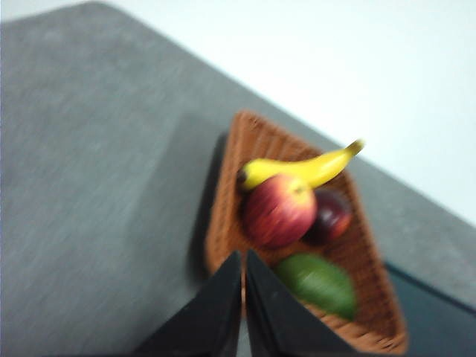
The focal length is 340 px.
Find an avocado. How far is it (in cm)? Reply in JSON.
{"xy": [320, 282], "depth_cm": 28.7}
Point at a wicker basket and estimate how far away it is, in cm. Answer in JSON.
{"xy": [224, 201], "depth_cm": 29.8}
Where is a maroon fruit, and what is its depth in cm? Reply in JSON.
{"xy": [332, 216], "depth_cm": 38.4}
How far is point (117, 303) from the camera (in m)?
0.249
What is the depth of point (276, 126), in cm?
50.1
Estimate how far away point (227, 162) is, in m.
0.352
